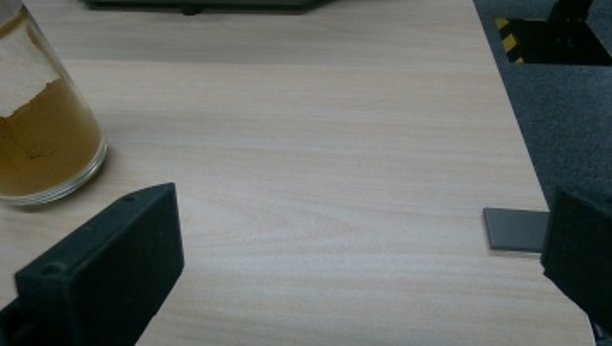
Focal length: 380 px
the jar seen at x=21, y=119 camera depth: 142 millimetres
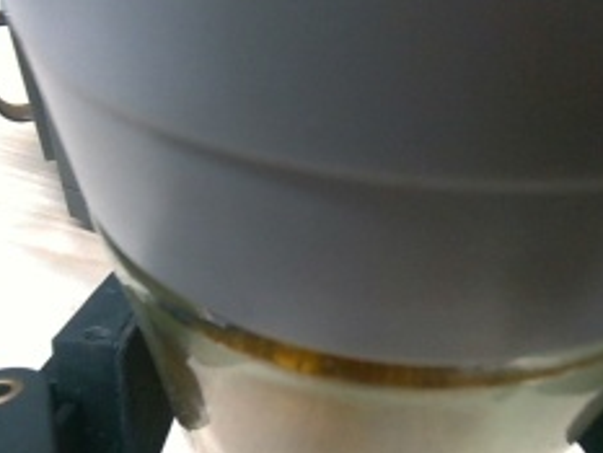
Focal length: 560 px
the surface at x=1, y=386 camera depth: 67 millimetres
